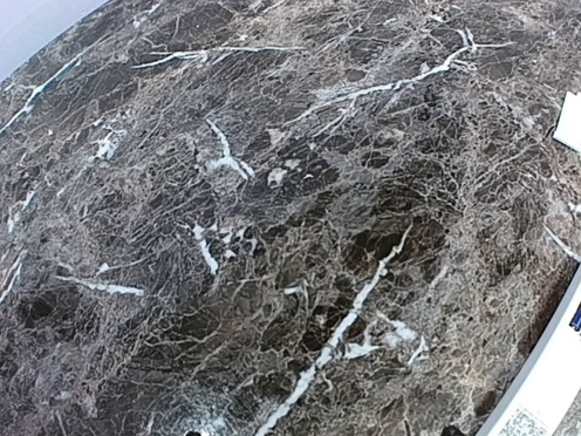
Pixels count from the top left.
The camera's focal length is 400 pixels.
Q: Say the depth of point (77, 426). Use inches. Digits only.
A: 9.0
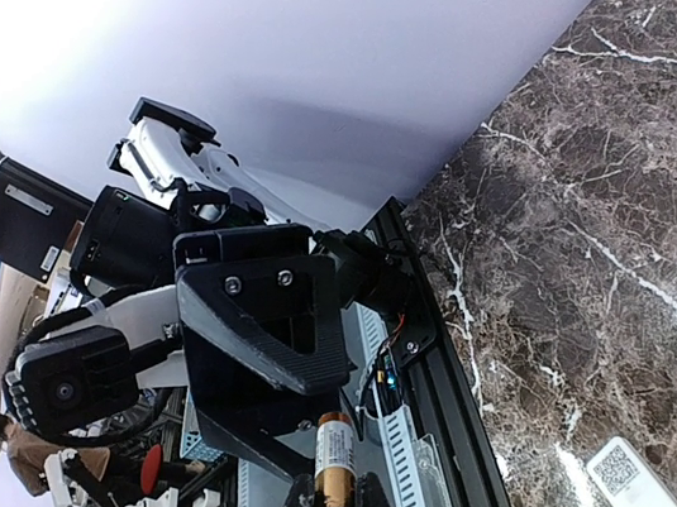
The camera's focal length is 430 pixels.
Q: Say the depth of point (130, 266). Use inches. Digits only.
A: 9.1
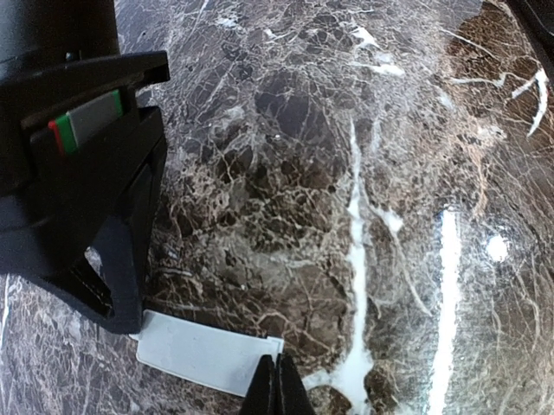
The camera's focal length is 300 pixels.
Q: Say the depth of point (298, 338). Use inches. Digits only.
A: 3.9
